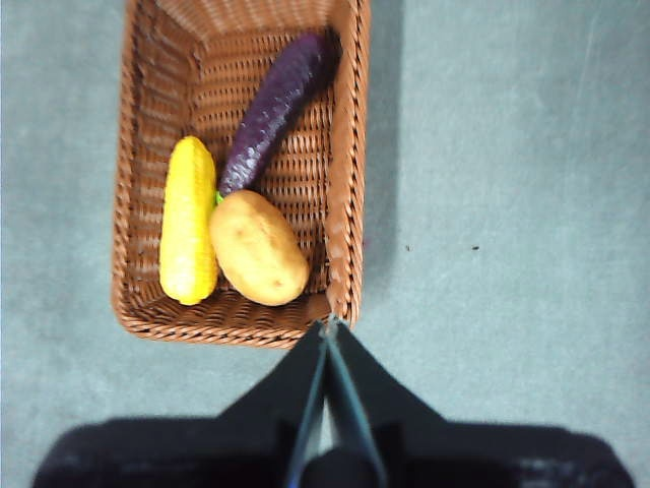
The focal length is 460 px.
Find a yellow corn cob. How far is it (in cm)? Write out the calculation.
Pixel: (190, 219)
Opposite edges: (186, 305), (194, 137)
Size in the image = √((194 - 186)² + (305 - 137)²) = 168 px
Actual size ≈ 13.2 cm
Depth = focal length · actual size / size in the image = 460 · 13.2 / 168 = 36.1 cm
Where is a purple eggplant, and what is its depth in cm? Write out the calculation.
Pixel: (274, 106)
Opposite edges: (218, 183), (333, 29)
Size in the image = √((333 - 218)² + (183 - 29)²) = 192 px
Actual size ≈ 15.7 cm
Depth = focal length · actual size / size in the image = 460 · 15.7 / 192 = 37.6 cm
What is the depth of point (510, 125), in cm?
36.4
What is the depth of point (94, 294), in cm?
42.5
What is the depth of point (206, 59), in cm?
39.8
